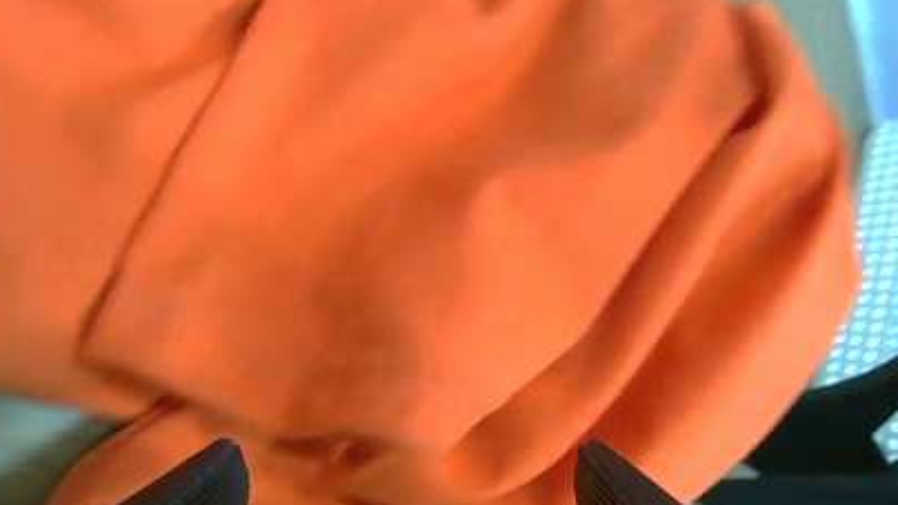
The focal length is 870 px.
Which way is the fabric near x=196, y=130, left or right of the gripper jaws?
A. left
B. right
A. left
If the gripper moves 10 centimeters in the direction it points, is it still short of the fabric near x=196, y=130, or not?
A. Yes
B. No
B. No
